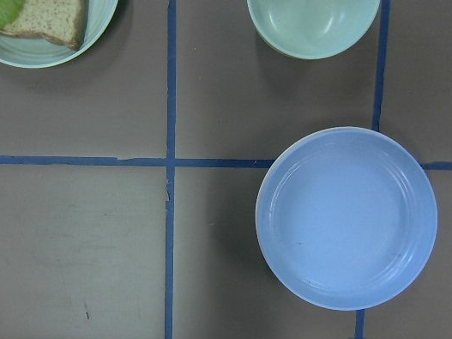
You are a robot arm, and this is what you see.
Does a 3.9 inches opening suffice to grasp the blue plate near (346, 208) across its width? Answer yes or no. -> no
